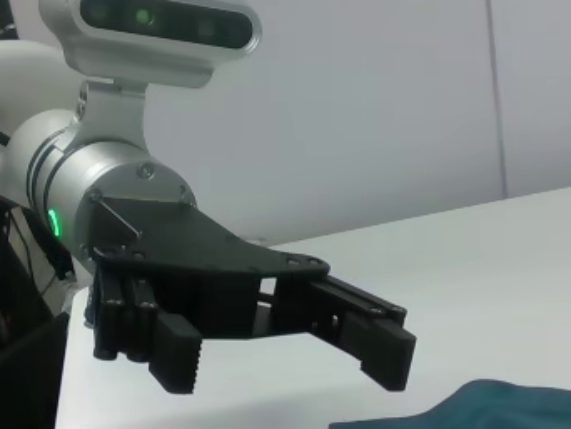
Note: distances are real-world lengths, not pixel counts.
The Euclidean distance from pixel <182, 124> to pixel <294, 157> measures 0.11 m.
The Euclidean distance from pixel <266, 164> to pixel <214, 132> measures 0.06 m.
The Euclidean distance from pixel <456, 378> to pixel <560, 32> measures 0.46 m.
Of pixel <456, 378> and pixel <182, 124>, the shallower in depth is pixel <456, 378>.
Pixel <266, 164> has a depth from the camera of 0.97 m.
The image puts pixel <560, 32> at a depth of 0.94 m.
